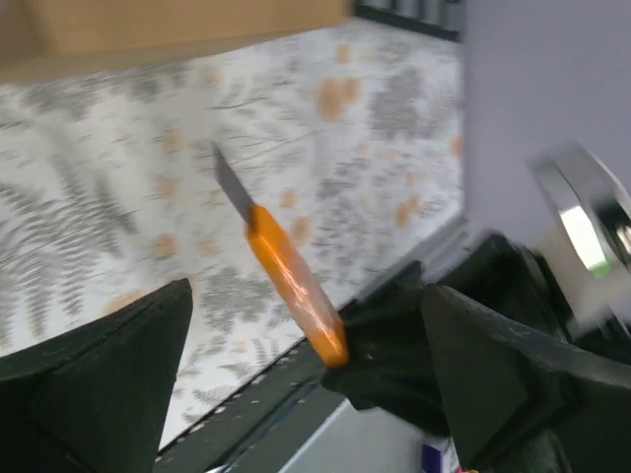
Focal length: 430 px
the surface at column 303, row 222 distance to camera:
43.6 centimetres
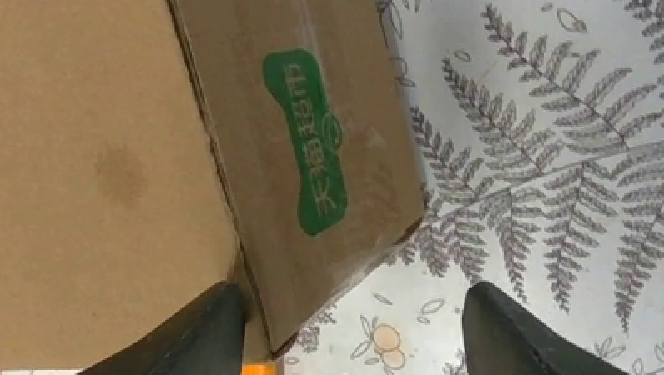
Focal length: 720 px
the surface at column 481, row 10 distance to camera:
21.0 centimetres
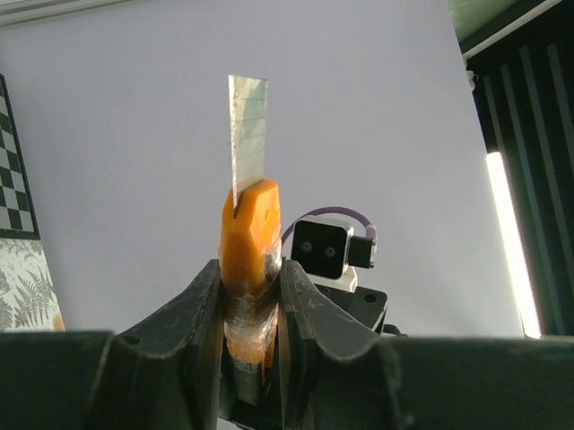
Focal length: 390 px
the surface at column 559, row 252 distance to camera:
226.7 centimetres
